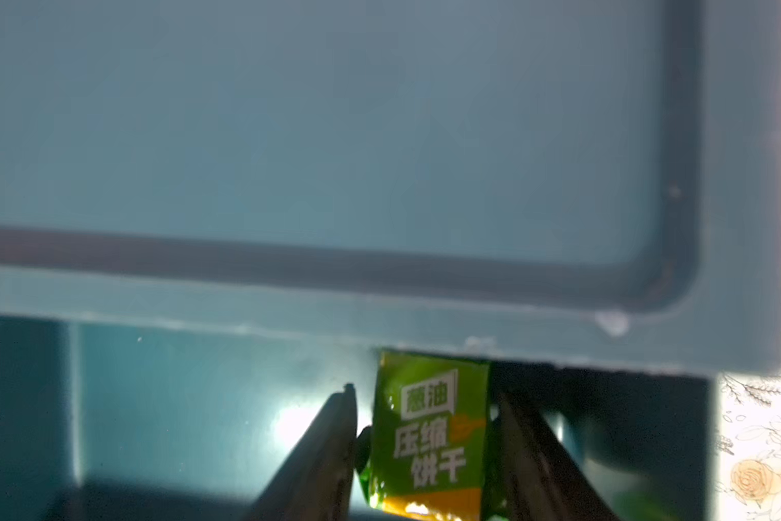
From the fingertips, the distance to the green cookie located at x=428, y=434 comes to 1cm.
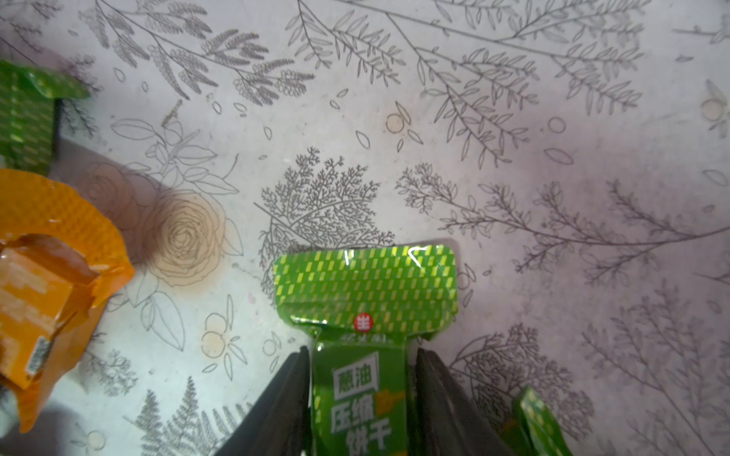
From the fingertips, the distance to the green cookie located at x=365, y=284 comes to 3cm.
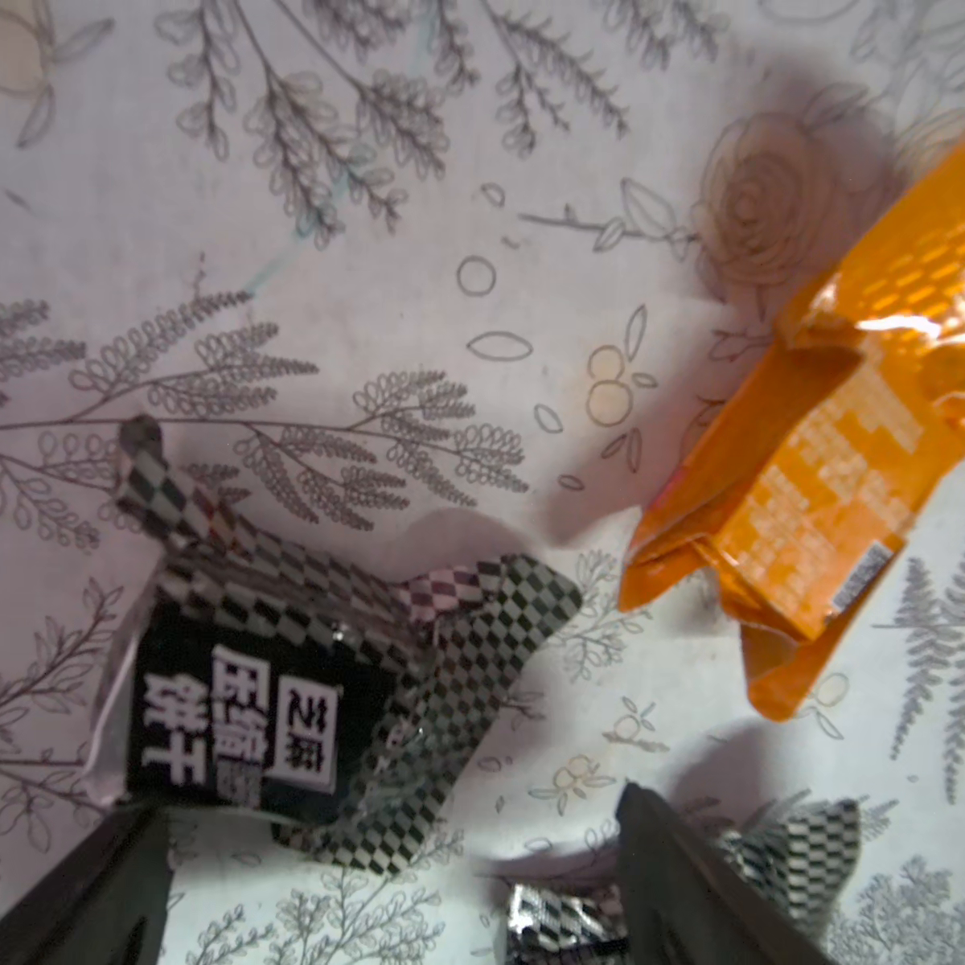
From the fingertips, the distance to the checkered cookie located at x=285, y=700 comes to 4cm.
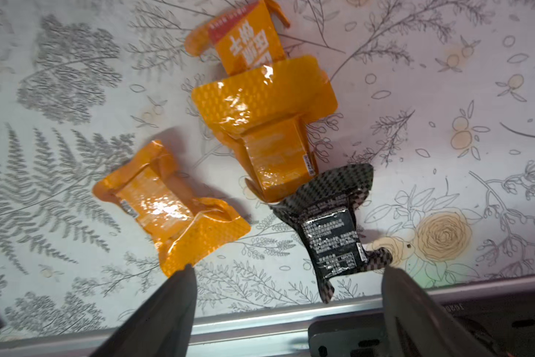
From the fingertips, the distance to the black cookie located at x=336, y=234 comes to 7cm.
